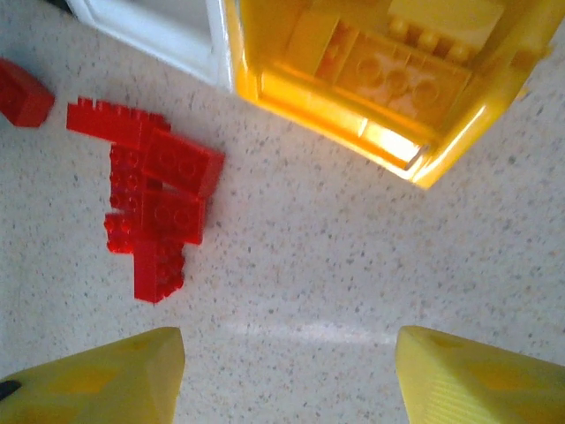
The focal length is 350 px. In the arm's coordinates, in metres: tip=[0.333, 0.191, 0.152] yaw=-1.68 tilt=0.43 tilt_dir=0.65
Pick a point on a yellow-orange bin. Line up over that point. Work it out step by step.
Yellow-orange bin: pixel (265, 88)
Where the gripper would land: (352, 236)
Gap right in the image: about -0.042 m
Gap up in the image: about 0.087 m
Image right, in the arm's axes = (cos(yaw), sin(yaw)) = (cos(-1.68), sin(-1.68)) = (-0.109, -0.994)
Image up, in the arm's axes = (-sin(yaw), cos(yaw)) = (0.994, -0.109)
Move = gap right * image right + gap up * image up = -0.042 * (-0.109, -0.994) + 0.087 * (0.994, -0.109) = (0.091, 0.032) m
Goal = tip + move = (0.333, 0.191) + (0.091, 0.032) = (0.424, 0.223) m
Distance to move = sqrt(0.091^2 + 0.032^2) = 0.096 m
Already lined up (within 0.02 m)? 0.096 >= 0.02, so no
